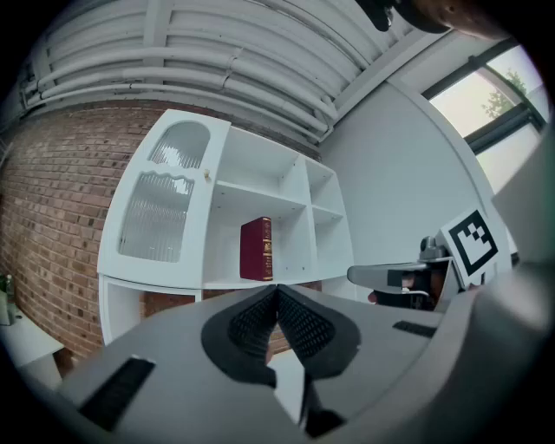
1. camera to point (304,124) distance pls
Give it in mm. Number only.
1130
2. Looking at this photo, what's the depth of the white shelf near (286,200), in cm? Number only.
52.6
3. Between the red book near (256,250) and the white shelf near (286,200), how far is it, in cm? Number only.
22.9
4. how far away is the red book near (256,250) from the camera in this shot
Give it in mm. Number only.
454
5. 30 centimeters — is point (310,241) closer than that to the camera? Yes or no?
no
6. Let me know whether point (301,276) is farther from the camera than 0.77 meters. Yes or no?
no
